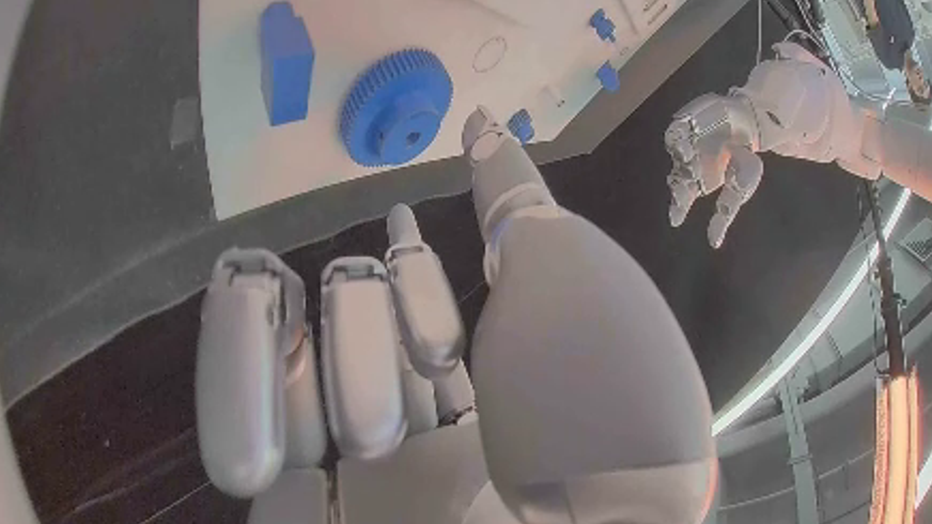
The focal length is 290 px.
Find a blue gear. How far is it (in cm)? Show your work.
Pixel: (396, 101)
Opposite edges: (350, 155), (442, 63)
Span in pixels = √((442 − 350)² + (155 − 63)²) = 130 px
True span ≈ 5.8 cm
Depth = focal length × true span ÷ span in pixels = 290 × 5.8 ÷ 130 = 12.9 cm
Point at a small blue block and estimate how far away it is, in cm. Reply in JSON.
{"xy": [283, 58], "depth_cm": 5.7}
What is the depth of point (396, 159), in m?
0.144
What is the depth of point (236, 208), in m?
0.118
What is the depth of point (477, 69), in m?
0.167
